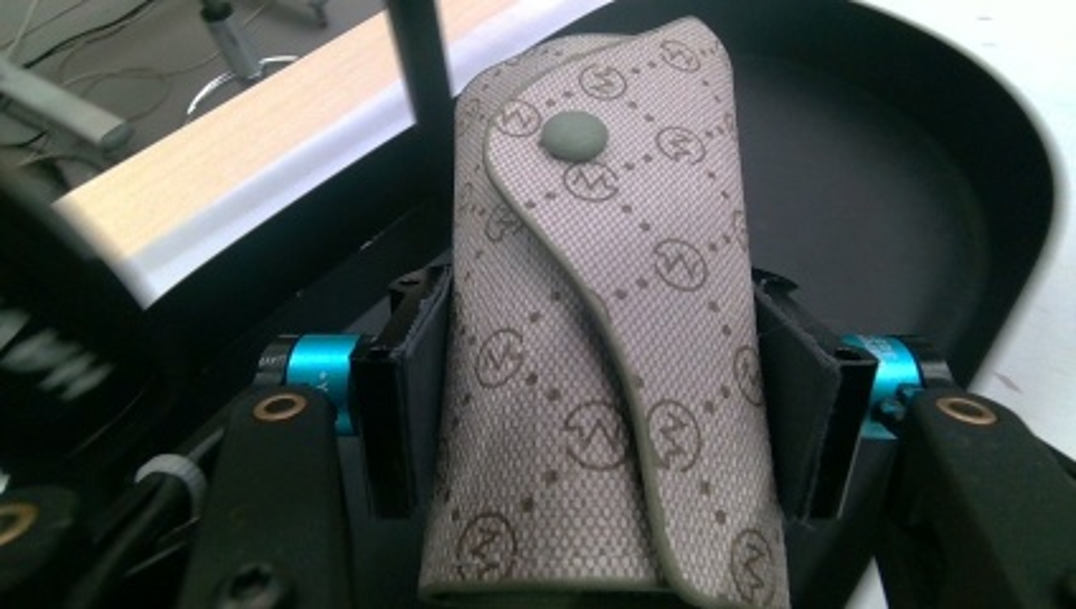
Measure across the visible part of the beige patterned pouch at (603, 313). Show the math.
Real size ≈ 4.9 cm
Opposite edges: (455, 313), (754, 313)
Size in pixels = 754 − 455 = 299 px
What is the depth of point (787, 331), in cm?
8.2
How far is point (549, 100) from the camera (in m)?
0.100
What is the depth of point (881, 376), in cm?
7.8
